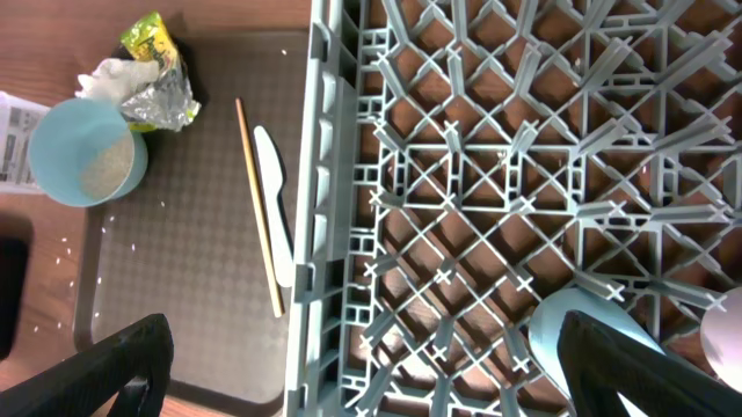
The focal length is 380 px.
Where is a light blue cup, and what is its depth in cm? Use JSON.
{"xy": [81, 127], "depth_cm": 42.4}
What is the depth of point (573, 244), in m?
0.314
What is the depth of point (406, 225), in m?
0.357
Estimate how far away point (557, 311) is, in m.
0.254
